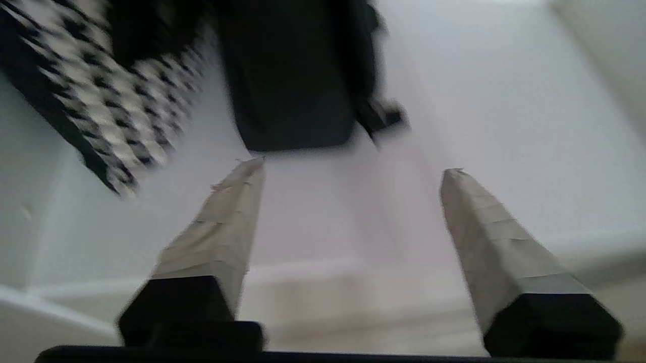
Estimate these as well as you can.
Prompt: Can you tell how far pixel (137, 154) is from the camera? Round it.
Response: ~11 inches

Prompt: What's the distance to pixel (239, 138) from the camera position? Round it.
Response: ~14 inches

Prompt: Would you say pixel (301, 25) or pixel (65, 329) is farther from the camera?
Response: pixel (65, 329)

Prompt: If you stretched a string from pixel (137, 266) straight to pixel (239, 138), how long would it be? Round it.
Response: ~6 inches

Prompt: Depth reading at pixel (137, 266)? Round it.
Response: ~10 inches

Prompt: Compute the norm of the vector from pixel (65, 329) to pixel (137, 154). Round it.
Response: ~7 inches

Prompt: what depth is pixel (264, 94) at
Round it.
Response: ~11 inches

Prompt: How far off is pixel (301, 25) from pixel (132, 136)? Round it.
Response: ~6 inches

